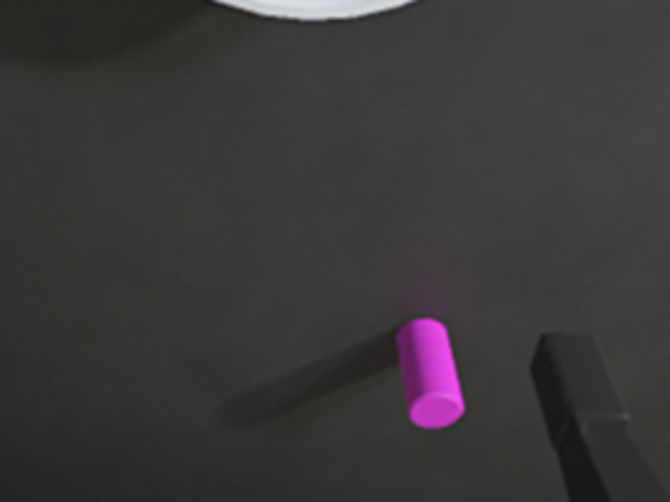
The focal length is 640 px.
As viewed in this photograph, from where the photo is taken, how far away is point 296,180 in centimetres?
27.3

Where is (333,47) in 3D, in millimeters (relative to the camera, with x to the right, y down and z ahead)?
(0, -75, 236)

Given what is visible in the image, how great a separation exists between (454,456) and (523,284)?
146 millimetres

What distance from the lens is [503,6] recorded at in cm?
22.9

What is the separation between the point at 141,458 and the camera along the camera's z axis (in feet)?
1.311

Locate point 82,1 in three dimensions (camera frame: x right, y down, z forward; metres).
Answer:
(-0.089, -0.088, 0.222)

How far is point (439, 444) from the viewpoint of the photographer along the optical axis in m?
0.398

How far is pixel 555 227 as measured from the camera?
29.4cm

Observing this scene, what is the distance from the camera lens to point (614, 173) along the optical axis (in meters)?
0.276

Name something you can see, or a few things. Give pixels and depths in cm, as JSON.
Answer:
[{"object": "cylinder", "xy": [429, 375], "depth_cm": 30.0}]

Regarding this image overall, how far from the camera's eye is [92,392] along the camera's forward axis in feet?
1.173

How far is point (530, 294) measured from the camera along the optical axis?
0.320m
